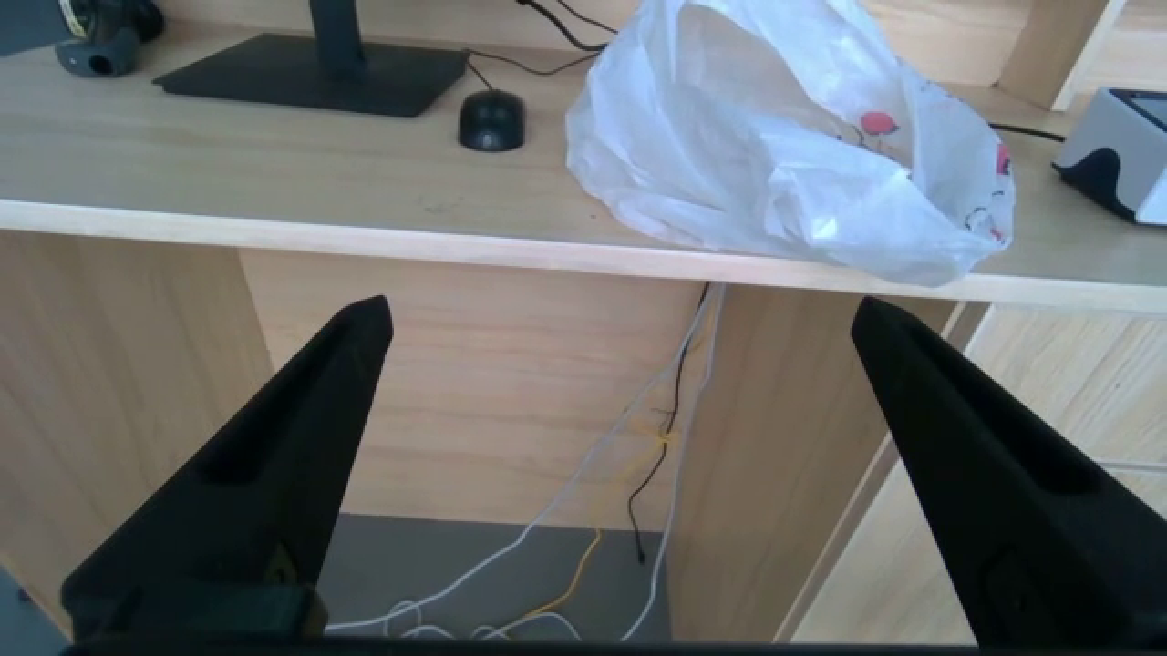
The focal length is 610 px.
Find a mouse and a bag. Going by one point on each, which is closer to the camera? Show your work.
Mouse: pixel (493, 119), depth ≈ 45.2 cm
Bag: pixel (768, 143), depth ≈ 26.1 cm
Comparison: 26.1 < 45.2
Closer to the camera: bag
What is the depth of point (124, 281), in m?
0.688
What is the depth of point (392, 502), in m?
1.264
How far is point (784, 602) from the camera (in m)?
0.631
